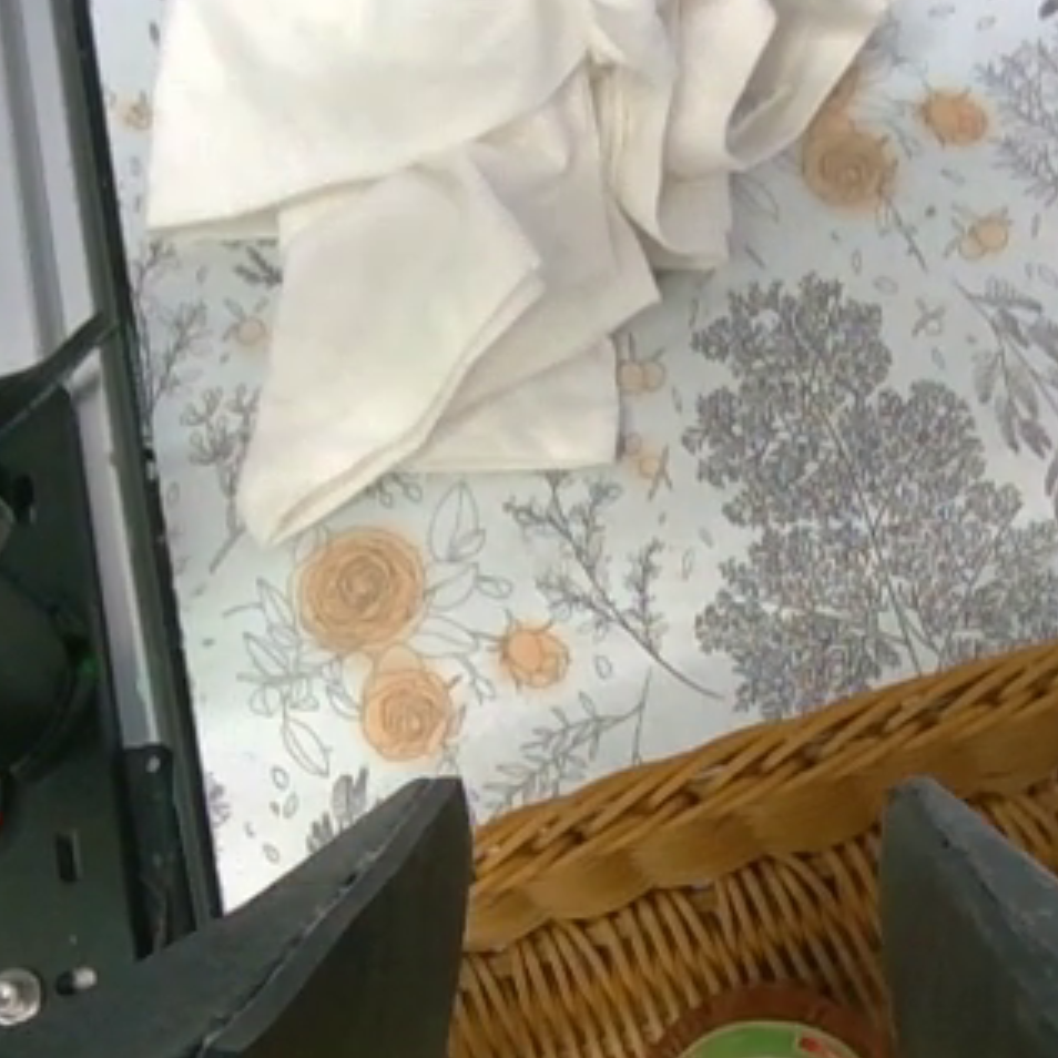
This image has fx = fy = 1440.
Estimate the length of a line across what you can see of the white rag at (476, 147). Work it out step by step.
True size ≈ 22.7 cm
Endpoints: (152, 225), (854, 58)
Size in pixels = sqrt((854 - 152)^2 + (225 - 58)^2) = 722 px
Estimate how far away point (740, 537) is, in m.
0.423
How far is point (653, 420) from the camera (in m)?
0.437
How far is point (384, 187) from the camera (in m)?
0.419
